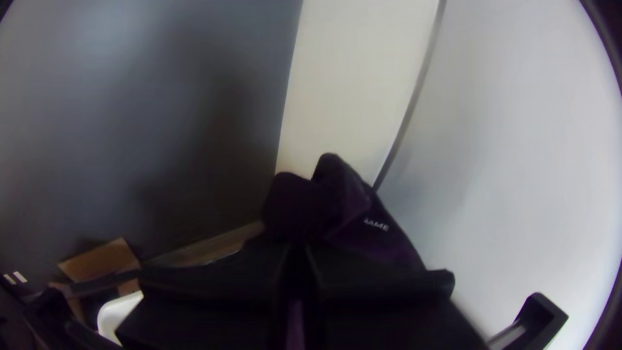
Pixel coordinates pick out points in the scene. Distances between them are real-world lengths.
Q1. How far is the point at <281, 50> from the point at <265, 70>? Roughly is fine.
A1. Approximately 0.11 metres

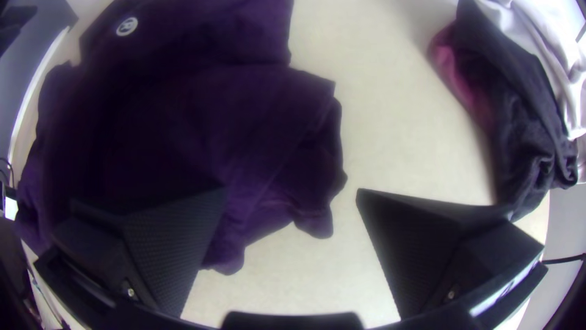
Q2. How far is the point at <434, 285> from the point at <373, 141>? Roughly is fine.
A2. Approximately 0.11 metres

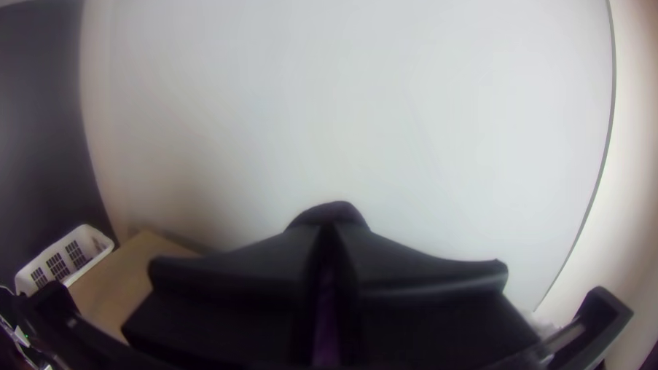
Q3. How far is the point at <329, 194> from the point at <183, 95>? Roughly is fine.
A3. Approximately 0.53 metres

